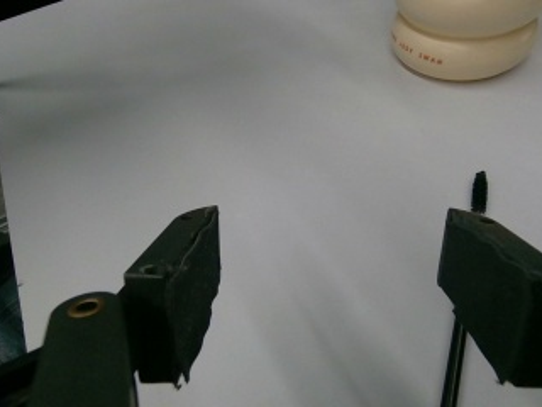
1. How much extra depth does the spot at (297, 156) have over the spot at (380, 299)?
68 mm
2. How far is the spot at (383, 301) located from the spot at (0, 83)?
416 mm
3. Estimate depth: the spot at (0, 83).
380 mm
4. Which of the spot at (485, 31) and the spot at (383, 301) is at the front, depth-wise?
the spot at (383, 301)
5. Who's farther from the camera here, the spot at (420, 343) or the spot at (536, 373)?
the spot at (420, 343)
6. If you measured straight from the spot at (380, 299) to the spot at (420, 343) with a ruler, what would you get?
26 mm
